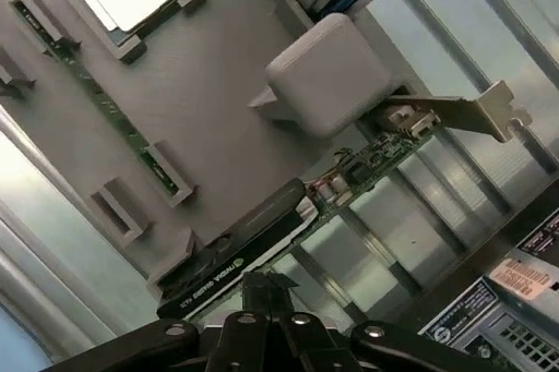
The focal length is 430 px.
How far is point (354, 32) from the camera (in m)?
0.124
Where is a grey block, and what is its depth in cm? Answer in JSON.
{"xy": [326, 74], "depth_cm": 12.4}
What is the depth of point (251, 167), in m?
0.266
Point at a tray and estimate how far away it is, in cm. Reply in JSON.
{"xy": [214, 148], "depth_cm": 26.4}
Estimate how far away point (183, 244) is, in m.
0.246
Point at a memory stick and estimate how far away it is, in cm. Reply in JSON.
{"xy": [106, 99], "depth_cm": 25.0}
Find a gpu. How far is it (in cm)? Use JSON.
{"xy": [244, 256], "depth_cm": 19.4}
